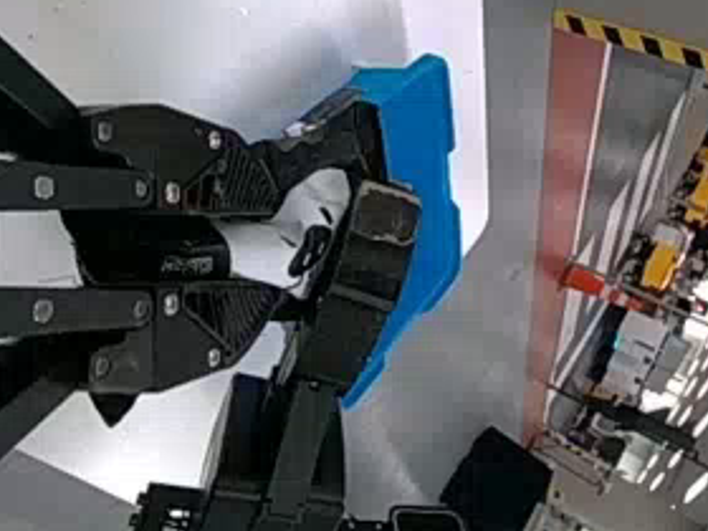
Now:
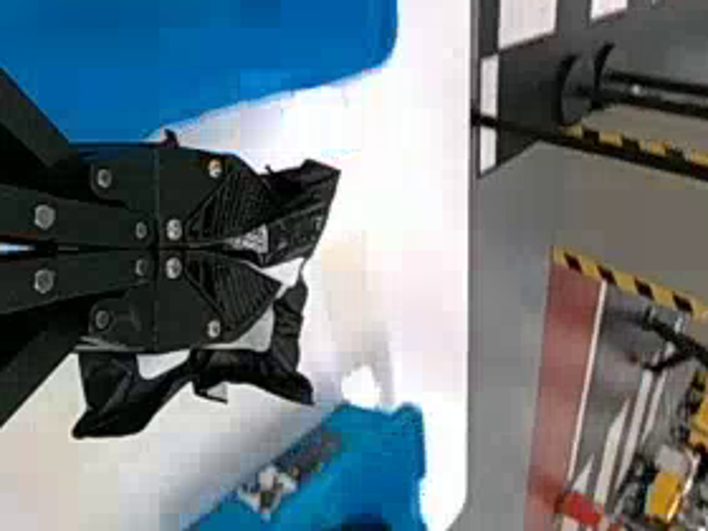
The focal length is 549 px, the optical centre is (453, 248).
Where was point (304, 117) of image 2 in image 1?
out of view
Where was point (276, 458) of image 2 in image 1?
[301, 113]
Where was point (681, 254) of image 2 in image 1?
[694, 1]
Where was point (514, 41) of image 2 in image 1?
out of view
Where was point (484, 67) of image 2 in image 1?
out of view
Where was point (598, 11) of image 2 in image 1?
out of view
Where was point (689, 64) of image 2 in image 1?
out of view
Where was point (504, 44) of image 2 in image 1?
out of view
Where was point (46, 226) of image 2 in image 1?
on the gripper
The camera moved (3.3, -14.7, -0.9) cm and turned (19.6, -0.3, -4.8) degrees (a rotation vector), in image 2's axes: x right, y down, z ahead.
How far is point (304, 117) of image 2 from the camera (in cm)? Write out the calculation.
Match in image 1: out of view, so can't triangulate
Depth by eye ≈ 38.9 cm
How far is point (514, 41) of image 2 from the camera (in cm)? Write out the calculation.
Match in image 1: out of view, so can't triangulate
Depth by eye ≈ 194.3 cm
